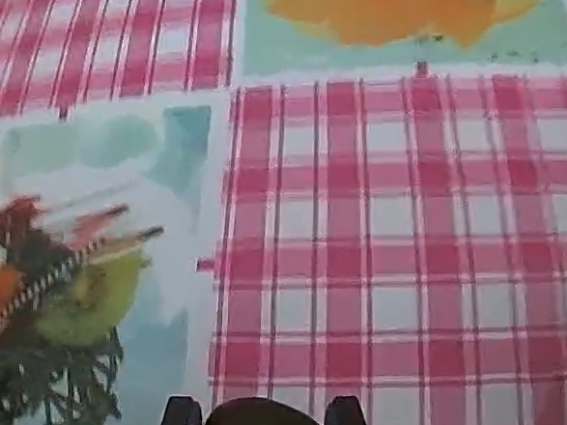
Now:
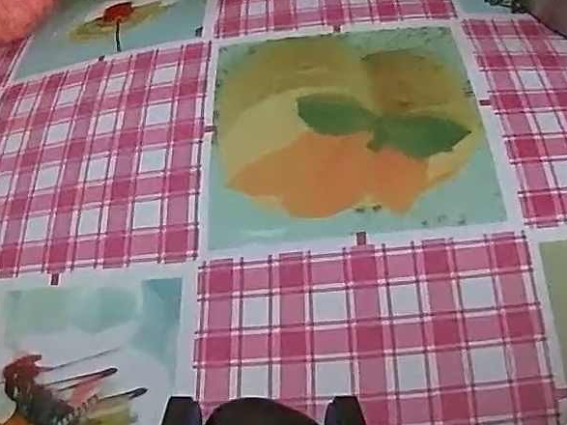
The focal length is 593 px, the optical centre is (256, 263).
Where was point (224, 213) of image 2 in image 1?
[263, 39]
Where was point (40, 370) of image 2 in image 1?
[38, 212]
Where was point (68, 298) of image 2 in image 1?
[76, 133]
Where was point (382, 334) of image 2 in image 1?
[448, 170]
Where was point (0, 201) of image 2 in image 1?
[7, 42]
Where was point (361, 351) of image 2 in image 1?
[424, 187]
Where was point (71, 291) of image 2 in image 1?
[81, 125]
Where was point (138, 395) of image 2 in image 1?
[153, 236]
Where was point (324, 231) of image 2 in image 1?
[378, 59]
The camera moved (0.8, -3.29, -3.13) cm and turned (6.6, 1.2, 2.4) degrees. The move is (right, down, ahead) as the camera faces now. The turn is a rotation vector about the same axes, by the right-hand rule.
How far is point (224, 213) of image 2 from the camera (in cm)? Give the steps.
In image 1: (263, 39)
Lens distortion: too large to triangulate
Estimated depth: about 22.5 cm
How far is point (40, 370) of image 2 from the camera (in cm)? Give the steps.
In image 1: (38, 212)
Lens distortion: too large to triangulate
Estimated depth: about 21.2 cm
